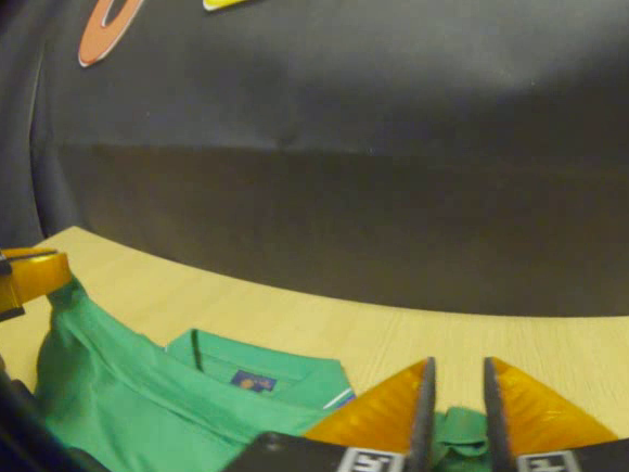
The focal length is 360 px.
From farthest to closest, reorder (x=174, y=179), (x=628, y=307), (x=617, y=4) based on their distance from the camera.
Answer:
1. (x=174, y=179)
2. (x=628, y=307)
3. (x=617, y=4)

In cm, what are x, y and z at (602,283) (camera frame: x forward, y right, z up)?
(22.6, 24.5, -5.6)

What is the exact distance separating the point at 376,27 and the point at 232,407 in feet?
1.102

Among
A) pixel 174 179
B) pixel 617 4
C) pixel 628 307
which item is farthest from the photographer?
pixel 174 179

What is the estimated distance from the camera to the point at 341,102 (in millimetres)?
254

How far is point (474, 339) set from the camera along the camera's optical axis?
0.881 ft

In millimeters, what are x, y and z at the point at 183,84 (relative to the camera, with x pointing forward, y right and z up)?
(325, -159, 168)

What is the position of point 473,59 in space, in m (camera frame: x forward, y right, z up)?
(0.194, 0.099, 0.141)

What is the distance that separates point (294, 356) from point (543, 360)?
0.677 ft

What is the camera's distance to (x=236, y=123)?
30.7 centimetres

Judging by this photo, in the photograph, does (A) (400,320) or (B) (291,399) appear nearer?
(B) (291,399)

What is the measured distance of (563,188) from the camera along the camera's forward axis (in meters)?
0.205

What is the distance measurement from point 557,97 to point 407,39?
122 mm

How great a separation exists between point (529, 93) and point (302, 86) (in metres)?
0.179

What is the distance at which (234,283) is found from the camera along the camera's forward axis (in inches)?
15.98

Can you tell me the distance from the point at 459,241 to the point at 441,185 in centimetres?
5.7

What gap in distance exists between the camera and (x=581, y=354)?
0.697ft

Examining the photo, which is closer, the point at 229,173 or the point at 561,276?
the point at 561,276

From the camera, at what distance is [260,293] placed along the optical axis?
0.383m

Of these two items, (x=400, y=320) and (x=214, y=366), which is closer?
(x=214, y=366)

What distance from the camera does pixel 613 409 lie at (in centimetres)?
15.2

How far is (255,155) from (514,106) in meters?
0.224

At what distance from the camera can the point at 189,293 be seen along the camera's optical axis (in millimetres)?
394
